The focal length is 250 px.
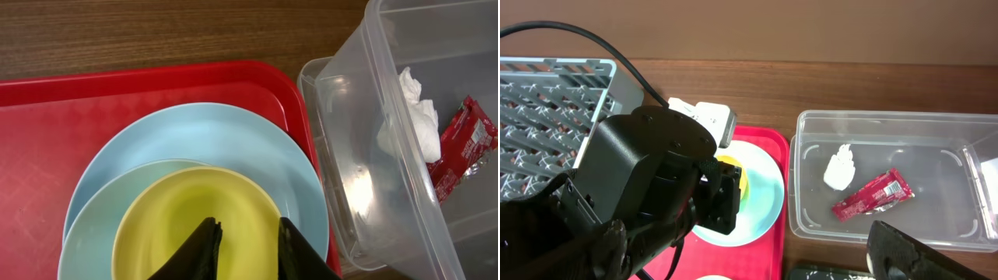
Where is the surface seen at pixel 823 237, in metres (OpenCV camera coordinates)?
(0.126, 0.161, 0.411)

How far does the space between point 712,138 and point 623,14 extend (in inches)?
17.83

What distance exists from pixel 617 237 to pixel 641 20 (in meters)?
0.522

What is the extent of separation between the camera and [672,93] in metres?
0.564

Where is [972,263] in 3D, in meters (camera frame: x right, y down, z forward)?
(0.343, 0.189, 0.381)

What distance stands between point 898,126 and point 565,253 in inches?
17.58

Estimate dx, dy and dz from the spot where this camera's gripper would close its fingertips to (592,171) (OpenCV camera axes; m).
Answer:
(-0.084, -0.017, 0.041)

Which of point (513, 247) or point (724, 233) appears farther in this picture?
point (724, 233)

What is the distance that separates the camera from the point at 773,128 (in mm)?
503

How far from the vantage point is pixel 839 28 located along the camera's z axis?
470 mm

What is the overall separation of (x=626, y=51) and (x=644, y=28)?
0.098m

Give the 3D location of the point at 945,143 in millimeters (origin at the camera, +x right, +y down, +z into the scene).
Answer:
(350, 8, 440)

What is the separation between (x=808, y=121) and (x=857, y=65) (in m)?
0.243

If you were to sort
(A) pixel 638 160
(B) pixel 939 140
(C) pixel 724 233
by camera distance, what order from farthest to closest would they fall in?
(B) pixel 939 140, (C) pixel 724 233, (A) pixel 638 160

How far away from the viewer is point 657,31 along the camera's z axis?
52.7 cm

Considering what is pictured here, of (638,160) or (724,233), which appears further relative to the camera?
(724,233)

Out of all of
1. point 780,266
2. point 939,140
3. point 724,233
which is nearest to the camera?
point 724,233

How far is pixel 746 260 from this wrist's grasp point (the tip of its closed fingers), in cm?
35.4

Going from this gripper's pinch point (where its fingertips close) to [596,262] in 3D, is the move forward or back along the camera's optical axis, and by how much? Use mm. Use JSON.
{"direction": "back", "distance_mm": 18}

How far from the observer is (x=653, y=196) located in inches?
5.68

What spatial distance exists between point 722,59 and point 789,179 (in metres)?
0.318

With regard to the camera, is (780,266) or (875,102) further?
(875,102)

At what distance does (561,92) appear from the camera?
0.544m

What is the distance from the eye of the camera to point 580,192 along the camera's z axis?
14.2cm

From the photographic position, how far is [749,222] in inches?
16.88

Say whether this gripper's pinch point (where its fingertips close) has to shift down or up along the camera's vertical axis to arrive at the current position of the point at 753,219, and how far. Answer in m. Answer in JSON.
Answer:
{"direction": "down", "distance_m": 0.103}

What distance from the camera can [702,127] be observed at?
0.611 ft
